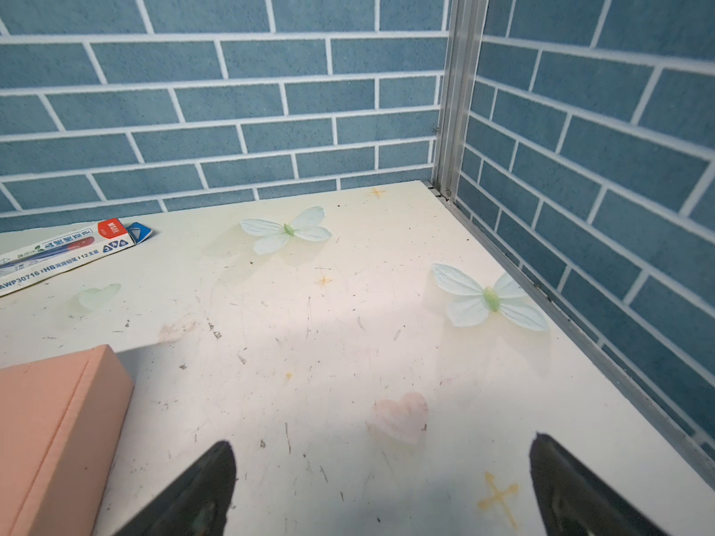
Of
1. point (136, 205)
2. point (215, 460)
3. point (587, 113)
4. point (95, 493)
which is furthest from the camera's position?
point (136, 205)

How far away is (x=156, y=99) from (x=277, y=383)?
360 mm

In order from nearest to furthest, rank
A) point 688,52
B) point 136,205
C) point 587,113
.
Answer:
point 688,52 → point 587,113 → point 136,205

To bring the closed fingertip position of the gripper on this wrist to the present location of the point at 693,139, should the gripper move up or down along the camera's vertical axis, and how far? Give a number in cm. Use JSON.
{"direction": "up", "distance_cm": 13.7}

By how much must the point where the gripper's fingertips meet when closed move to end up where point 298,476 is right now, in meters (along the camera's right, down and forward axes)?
(-0.039, 0.059, 0.082)

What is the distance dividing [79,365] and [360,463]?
0.179 meters

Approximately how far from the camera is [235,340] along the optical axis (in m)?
0.253

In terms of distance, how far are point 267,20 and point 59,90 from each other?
237mm

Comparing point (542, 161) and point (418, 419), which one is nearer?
point (418, 419)

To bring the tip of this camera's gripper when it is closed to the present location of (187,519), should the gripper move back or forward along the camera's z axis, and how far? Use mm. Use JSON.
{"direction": "back", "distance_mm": 20}

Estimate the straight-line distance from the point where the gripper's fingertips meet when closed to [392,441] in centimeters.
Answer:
10.6

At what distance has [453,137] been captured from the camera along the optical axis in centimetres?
46.7

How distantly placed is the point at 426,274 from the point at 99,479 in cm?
27.5

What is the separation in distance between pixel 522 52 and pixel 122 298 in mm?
475

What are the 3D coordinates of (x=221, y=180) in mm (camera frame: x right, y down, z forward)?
(-192, -116, 454)

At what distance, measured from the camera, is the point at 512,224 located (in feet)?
1.269

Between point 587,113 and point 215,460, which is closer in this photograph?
point 215,460

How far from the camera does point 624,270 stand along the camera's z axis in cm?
25.0

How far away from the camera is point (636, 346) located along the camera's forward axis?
248mm

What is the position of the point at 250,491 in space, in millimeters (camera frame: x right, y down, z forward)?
(-59, 118, 170)

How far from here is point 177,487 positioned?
0.247 feet

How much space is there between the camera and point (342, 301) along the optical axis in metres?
0.283

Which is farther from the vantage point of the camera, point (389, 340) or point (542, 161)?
point (542, 161)

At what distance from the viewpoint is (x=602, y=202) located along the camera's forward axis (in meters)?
0.262

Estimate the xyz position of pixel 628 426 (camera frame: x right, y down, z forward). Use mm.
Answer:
(179, 98, 183)

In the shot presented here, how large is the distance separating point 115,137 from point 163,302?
237 millimetres

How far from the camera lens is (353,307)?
27.7 centimetres
